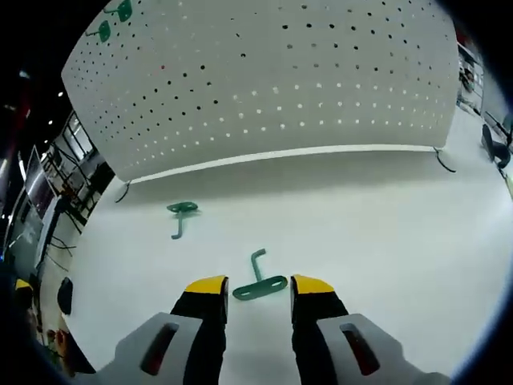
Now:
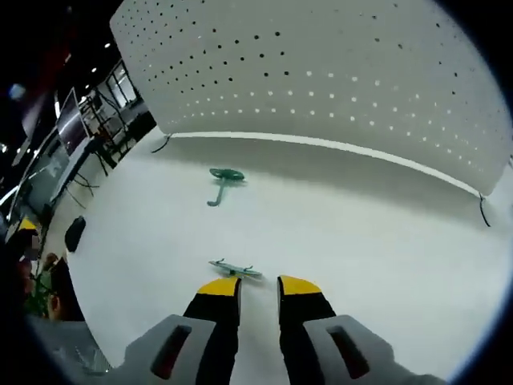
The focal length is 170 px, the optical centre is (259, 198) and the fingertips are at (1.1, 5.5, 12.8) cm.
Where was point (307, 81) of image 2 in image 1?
[253, 100]
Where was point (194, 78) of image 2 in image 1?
[148, 118]
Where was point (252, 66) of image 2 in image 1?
[201, 97]
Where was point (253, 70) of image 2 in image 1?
[203, 100]
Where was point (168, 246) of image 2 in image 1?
[148, 284]
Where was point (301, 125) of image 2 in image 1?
[255, 143]
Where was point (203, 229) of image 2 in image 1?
[173, 261]
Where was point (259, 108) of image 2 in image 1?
[213, 136]
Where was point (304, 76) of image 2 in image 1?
[252, 95]
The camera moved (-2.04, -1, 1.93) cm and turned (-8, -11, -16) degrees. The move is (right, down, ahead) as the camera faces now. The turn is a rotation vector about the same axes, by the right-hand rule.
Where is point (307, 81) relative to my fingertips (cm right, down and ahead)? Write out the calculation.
Match in image 1: (253, 100)
Lens distortion: too large to triangulate
Depth by eye ≈ 15.2 cm
Right of the camera ≈ 5.4 cm
Down from the camera ≈ -13.2 cm
From the fingertips = (right, down, depth) - fingertips = (5.4, -13.2, 15.2) - (1.1, 5.5, 12.8) = (4.3, -18.7, 2.4) cm
Between the fingers? no
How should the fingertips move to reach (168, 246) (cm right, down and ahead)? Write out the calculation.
Match in image 1: (148, 284)
Lens distortion: too large to triangulate
Depth by eye ≈ 16.8 cm
Right of the camera ≈ -10.3 cm
Down from the camera ≈ 5.5 cm
From the fingertips = (right, down, depth) - fingertips = (-10.3, 5.5, 16.8) - (1.1, 5.5, 12.8) = (-11.4, 0.0, 4.0) cm
Between the fingers? no
